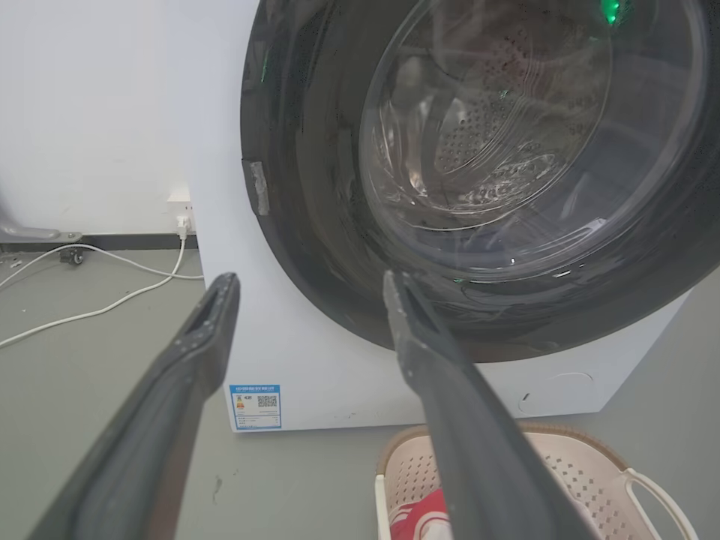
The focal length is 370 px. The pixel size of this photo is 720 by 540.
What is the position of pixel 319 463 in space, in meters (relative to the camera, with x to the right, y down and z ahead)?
(-0.063, 0.304, 0.579)

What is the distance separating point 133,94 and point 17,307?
59.5 cm

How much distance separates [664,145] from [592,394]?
1.418ft

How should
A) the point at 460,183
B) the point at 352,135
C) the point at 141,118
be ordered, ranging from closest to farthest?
the point at 352,135, the point at 460,183, the point at 141,118

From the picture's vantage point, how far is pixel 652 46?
32.4cm

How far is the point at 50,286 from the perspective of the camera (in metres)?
0.881

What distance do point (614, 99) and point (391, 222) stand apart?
0.247 m

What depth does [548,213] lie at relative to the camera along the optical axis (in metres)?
0.445

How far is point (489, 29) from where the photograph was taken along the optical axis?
12.63 inches

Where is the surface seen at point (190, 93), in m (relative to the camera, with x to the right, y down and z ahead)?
(-0.138, -0.145, 0.282)

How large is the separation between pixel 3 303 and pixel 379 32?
1091mm

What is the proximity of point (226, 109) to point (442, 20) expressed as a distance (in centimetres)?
19.2

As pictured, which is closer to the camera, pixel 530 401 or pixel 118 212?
pixel 530 401

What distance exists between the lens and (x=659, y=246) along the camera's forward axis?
406 millimetres

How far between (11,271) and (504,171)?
4.041 feet

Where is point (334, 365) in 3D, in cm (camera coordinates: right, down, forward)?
(-3.5, 13.0, 50.7)

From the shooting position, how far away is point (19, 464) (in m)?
0.527

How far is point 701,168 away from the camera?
0.363 m

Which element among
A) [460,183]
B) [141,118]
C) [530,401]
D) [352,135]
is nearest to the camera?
[352,135]

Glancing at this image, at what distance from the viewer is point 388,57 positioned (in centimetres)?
29.1

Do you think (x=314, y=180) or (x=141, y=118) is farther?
(x=141, y=118)

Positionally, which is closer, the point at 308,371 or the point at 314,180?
the point at 314,180

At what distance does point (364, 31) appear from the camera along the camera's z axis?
0.265 m
